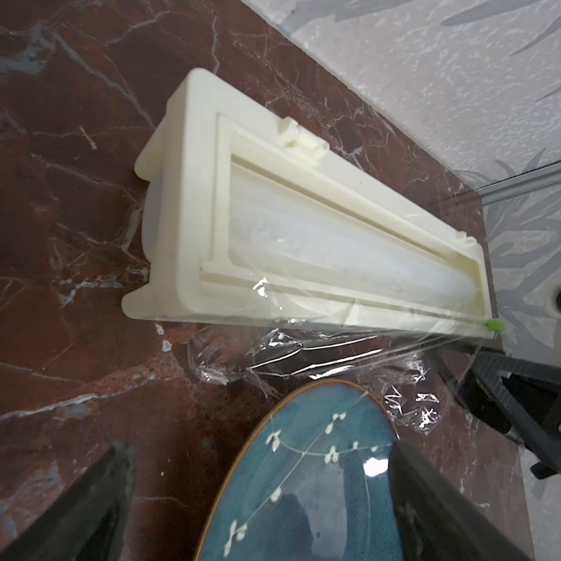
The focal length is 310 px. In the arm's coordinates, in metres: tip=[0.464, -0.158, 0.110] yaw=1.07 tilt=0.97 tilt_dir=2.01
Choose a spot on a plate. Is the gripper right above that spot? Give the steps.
Plate: at (304, 503)
Where the gripper would land: (144, 419)
Offset right in the picture: about 0.112 m
Offset up in the picture: about -0.058 m
Picture right, in the arm's axes = (cos(yaw), sin(yaw)) = (cos(1.07), sin(1.07)) = (0.480, 0.877)
Picture up, in the arm's axes = (-sin(yaw), cos(yaw)) = (-0.877, 0.480)
Move = offset right * picture right + offset up * picture up = 0.112 * (0.480, 0.877) + (-0.058) * (-0.877, 0.480) = (0.105, 0.070) m
Goal = tip + move = (0.464, -0.158) + (0.105, 0.070) = (0.569, -0.088) m
Distance to move = sqrt(0.105^2 + 0.070^2) = 0.126 m
Lined up (within 0.02 m)? 0.126 >= 0.02, so no
